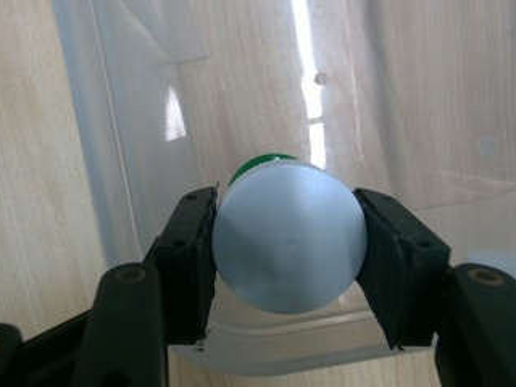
5.5 cm: is the white-capped green bottle wider than that?
[A] Yes [B] No
[B] No
Find the depth of the white-capped green bottle.
[A] 4 cm [B] 8 cm
[B] 8 cm
